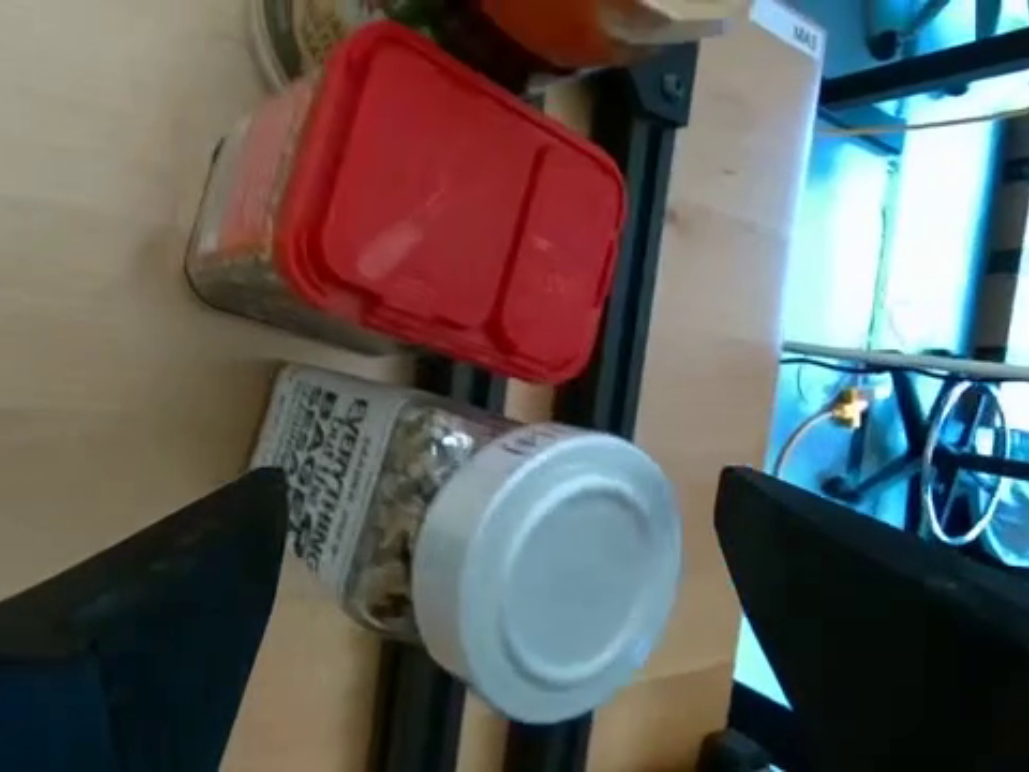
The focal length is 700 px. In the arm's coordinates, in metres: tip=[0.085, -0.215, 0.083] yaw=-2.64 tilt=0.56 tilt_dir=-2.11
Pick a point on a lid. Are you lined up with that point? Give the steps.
Lid: pixel (552, 535)
Where the gripper would land: (506, 502)
Offset right in the picture ≈ 0.003 m
Offset up in the picture ≈ -0.004 m
Picture right, in the arm's axes = (cos(yaw), sin(yaw)) = (cos(-2.64), sin(-2.64)) = (-0.877, -0.481)
Picture up, in the arm's axes = (-sin(yaw), cos(yaw)) = (0.481, -0.877)
Move = offset right × picture right + offset up × picture up = 0.003 × (-0.877, -0.481) + (-0.004) × (0.481, -0.877) = (-0.005, 0.002) m
Goal = tip + move = (0.085, -0.215) + (-0.005, 0.002) = (0.080, -0.213) m
Distance to move = √((-0.005)² + 0.002²) = 0.005 m
Lined up (within 0.02 m)? 0.005 < 0.02, so yes
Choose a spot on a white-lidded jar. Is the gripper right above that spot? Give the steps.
White-lidded jar: pixel (489, 528)
Where the gripper would land: (506, 502)
Offset right in the picture ≈ -0.009 m
Offset up in the picture ≈ -0.001 m
Picture right, in the arm's axes = (cos(yaw), sin(yaw)) = (cos(-2.64), sin(-2.64)) = (-0.877, -0.481)
Picture up, in the arm's axes = (-sin(yaw), cos(yaw)) = (0.481, -0.877)
Move = offset right × picture right + offset up × picture up = -0.009 × (-0.877, -0.481) + (-0.001) × (0.481, -0.877) = (0.007, 0.005) m
Goal = tip + move = (0.085, -0.215) + (0.007, 0.005) = (0.092, -0.210) m
Distance to move = √(0.007² + 0.005²) = 0.009 m
Lined up (within 0.02 m)? 0.009 < 0.02, so yes
